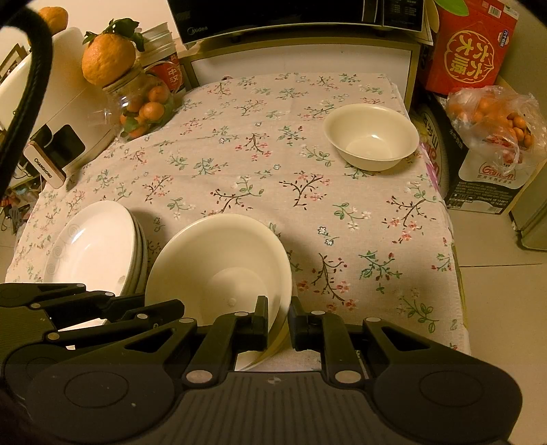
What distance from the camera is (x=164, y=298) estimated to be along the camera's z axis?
0.565ft

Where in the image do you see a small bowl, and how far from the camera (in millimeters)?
[370, 136], 305 millimeters

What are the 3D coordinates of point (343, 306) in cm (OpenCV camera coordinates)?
(6.1, 5.8, 21.4)

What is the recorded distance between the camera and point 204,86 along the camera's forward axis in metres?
0.450

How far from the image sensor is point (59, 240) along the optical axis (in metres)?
0.254

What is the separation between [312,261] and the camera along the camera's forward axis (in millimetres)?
241

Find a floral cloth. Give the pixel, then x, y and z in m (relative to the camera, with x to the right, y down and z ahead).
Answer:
[239, 164], at (-0.048, -0.101, 0.323)

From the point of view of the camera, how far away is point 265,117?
36.9cm

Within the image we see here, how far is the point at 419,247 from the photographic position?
9.01 inches

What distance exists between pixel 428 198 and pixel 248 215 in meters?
0.208

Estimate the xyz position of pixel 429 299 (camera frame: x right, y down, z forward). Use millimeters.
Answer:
(145, 54, 202)

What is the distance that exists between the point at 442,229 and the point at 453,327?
0.106 meters

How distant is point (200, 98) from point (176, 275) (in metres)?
0.401

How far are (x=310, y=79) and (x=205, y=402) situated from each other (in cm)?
51.9

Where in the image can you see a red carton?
(471, 45)

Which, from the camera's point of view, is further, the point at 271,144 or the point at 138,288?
the point at 271,144

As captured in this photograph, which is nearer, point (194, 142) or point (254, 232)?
point (254, 232)

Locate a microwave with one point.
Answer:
[293, 17]

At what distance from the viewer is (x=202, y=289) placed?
193 mm

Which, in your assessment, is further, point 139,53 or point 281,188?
point 139,53

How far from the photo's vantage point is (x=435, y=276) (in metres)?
0.212
